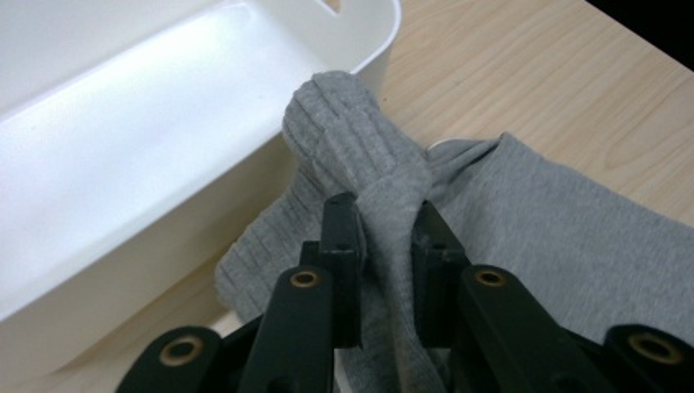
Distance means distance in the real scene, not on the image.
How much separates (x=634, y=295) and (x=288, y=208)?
0.696ft

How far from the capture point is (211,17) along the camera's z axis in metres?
0.295

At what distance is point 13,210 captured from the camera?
224 mm

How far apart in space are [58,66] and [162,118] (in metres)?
0.088

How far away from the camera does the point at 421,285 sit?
0.259ft

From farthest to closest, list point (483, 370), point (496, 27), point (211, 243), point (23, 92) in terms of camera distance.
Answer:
point (496, 27)
point (23, 92)
point (211, 243)
point (483, 370)

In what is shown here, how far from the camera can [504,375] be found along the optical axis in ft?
0.163

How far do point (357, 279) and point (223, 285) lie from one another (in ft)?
0.364

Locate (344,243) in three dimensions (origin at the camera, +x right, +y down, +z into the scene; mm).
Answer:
(-1, 10, 78)

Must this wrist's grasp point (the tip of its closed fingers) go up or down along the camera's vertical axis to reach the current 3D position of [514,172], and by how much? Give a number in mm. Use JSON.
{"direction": "up", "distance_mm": 23}

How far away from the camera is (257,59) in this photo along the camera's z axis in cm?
27.9

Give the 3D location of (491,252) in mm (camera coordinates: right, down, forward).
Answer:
(86, 33, 210)

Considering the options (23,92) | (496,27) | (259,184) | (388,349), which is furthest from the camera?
(496,27)

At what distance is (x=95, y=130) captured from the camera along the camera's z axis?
24.9cm

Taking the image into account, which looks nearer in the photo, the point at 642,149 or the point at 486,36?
the point at 642,149

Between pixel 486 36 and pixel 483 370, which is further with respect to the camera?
pixel 486 36

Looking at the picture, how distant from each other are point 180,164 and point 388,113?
0.150 metres

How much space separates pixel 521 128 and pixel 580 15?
0.459 feet

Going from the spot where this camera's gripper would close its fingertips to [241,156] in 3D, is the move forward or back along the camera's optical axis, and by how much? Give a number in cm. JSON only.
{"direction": "forward", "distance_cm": 2.4}

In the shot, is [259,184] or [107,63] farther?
[107,63]

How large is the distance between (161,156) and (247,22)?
136mm

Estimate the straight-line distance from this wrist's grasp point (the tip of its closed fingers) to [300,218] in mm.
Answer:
41

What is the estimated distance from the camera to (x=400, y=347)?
8.4cm

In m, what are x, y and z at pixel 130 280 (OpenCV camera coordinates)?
(-0.096, 0.037, 0.156)

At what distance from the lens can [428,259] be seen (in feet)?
0.250

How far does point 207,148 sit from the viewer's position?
0.246 m

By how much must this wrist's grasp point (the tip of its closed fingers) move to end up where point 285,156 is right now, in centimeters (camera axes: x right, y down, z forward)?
(-3.8, -2.6, 5.1)
